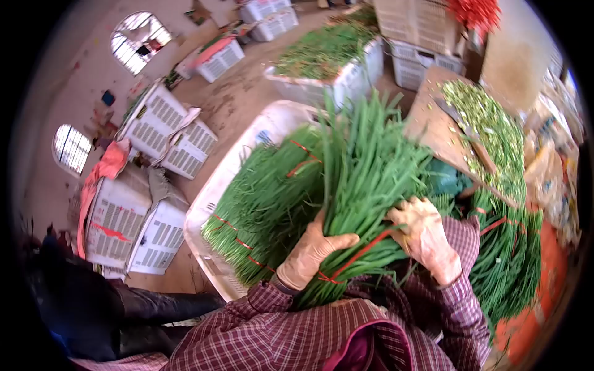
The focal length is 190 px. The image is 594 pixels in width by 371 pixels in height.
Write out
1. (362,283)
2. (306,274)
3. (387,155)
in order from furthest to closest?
(362,283) > (306,274) > (387,155)

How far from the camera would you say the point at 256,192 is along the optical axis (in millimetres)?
628

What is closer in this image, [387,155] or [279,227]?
[387,155]

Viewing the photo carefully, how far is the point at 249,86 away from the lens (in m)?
1.63

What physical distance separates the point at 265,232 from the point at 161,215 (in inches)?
28.79

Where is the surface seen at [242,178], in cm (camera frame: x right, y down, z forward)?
(-23.8, -3.3, 74.2)

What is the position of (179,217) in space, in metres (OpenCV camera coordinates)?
(-0.766, 0.192, 1.006)

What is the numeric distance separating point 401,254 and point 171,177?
156.3 cm

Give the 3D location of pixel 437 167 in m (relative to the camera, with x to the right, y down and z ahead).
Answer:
(0.404, -0.057, 0.465)

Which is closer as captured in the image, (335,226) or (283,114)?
(335,226)

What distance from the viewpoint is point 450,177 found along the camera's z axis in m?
0.47

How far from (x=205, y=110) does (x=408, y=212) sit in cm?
211.5

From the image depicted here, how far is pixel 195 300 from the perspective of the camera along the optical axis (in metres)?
0.58

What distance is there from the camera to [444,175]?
1.543 feet

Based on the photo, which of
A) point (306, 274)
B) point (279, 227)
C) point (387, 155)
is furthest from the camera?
point (279, 227)

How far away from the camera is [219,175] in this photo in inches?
27.42

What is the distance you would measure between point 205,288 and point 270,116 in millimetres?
988

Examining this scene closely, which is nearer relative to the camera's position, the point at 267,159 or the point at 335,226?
the point at 335,226

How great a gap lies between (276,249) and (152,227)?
2.658ft

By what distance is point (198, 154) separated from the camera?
4.047ft

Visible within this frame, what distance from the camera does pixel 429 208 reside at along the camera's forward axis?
0.842 feet

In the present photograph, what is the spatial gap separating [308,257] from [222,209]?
521mm

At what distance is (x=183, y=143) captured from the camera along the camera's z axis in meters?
1.10
